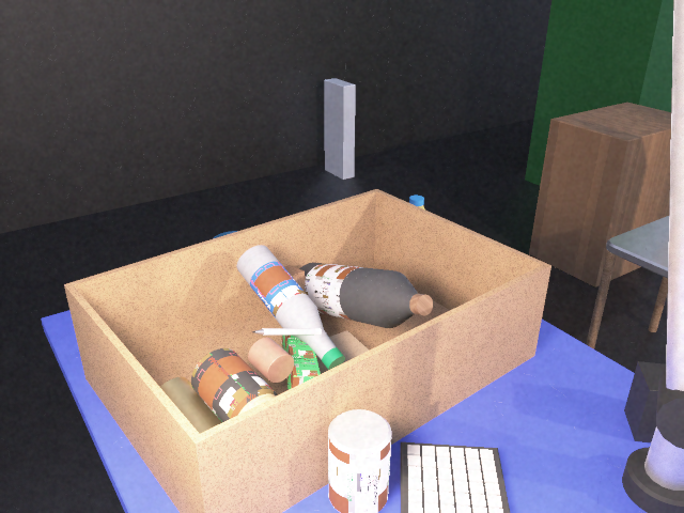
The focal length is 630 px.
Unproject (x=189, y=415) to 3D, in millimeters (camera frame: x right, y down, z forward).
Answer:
(-190, 198, 789)

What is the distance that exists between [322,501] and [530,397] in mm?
367

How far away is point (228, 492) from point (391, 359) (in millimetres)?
248

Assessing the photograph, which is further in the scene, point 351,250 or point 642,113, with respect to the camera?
point 642,113

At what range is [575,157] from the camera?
8.125ft

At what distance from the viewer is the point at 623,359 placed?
2.138 metres

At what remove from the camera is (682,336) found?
67.4cm

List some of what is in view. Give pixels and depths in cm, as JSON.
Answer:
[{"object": "jar", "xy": [229, 384], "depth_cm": 76.4}, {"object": "pen", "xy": [288, 331], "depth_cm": 88.8}, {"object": "bottle", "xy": [363, 294], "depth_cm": 94.3}, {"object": "cylinder", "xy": [270, 359], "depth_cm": 83.9}]

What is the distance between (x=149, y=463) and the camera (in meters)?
0.812

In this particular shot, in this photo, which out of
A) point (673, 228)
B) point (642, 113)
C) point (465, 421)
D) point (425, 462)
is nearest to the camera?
point (673, 228)

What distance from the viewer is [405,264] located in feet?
4.012

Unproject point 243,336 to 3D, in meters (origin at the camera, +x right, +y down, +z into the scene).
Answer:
(-0.169, 0.137, 1.083)

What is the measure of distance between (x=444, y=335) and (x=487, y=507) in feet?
0.714

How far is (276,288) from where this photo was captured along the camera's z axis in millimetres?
952

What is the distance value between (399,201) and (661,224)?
1222mm

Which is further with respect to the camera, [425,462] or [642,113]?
[642,113]

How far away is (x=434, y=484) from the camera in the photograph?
781mm

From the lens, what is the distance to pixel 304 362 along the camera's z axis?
887 millimetres
